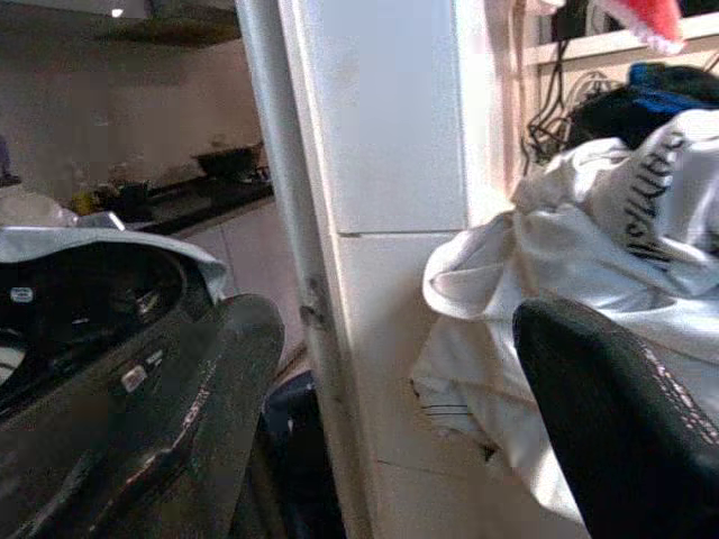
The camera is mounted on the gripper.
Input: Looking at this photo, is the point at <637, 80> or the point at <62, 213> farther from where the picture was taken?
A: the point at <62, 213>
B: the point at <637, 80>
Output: A
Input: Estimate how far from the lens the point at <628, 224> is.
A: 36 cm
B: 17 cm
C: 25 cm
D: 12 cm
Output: B
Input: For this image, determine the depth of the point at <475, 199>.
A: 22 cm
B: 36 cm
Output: B
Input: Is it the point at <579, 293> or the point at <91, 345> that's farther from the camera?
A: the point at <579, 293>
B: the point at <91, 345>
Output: B
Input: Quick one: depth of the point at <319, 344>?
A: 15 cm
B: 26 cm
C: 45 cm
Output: C
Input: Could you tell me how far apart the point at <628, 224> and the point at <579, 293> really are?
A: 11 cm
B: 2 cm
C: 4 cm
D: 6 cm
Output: C
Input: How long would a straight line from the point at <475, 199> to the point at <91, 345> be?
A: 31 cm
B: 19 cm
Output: A
